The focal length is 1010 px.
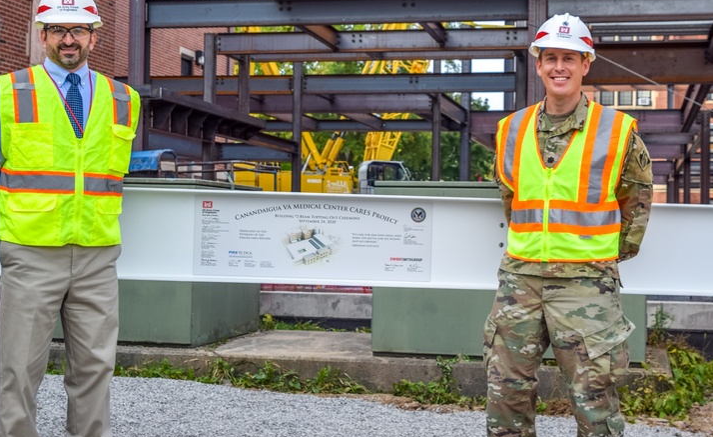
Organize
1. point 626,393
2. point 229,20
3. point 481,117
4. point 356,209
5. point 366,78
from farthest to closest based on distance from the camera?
point 481,117
point 366,78
point 229,20
point 626,393
point 356,209

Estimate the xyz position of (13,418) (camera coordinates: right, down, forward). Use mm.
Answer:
(-1470, 855, 4264)

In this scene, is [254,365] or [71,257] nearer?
[71,257]

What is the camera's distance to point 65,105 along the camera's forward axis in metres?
4.37

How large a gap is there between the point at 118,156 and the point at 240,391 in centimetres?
346

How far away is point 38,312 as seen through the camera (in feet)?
14.1

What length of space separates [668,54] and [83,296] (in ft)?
35.3

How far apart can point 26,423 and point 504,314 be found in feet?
7.01

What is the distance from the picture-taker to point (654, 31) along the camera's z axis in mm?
13955

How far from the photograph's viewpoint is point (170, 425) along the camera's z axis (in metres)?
6.36

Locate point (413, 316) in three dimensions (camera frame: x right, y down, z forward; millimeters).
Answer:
(454, 776, 7991)

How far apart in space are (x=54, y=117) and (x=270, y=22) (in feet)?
24.3

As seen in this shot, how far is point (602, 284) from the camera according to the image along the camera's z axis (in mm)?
4333

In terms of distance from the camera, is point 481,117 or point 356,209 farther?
point 481,117

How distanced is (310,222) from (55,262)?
6.14 ft

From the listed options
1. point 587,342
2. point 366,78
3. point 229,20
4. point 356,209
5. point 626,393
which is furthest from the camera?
point 366,78

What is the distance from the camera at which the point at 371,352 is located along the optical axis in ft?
27.1

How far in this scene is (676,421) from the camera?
7.16 meters

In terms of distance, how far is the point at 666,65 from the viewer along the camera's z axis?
1341 centimetres

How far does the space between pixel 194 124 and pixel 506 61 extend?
9.19 metres

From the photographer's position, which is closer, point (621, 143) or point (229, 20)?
point (621, 143)

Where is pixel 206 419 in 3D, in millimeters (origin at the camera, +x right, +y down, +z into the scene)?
(-989, 1321, 6585)

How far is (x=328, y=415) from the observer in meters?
6.86
